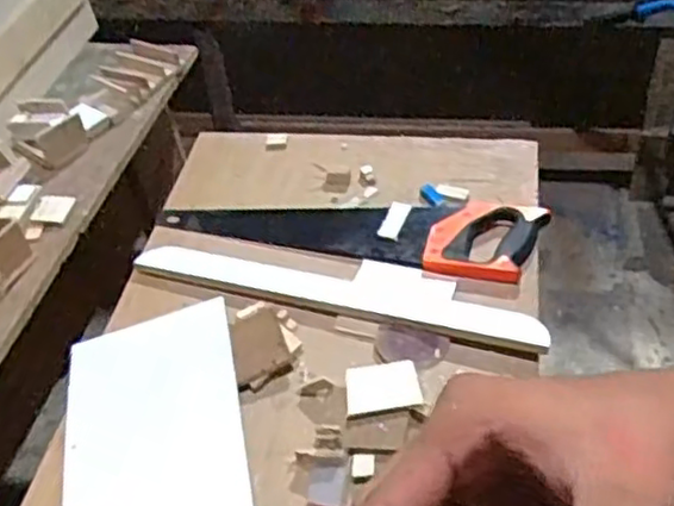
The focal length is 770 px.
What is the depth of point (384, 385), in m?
0.83
